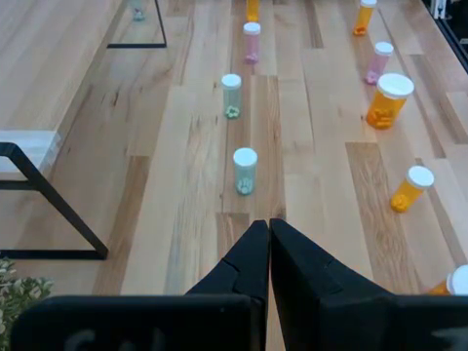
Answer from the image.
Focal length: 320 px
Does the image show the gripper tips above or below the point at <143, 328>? The gripper tips appear above the point at <143, 328> in the image.
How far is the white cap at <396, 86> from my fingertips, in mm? About 382 mm straight-line.
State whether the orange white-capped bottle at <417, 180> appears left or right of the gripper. From what I can see, right.
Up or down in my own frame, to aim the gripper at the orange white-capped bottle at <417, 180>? It's down in the gripper's frame.
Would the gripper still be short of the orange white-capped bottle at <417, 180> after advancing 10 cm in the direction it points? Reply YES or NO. YES
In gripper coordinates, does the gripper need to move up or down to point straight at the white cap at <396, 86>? It's up in the gripper's frame.
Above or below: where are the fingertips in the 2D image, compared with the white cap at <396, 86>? In the 2D image, the fingertips are below the white cap at <396, 86>.
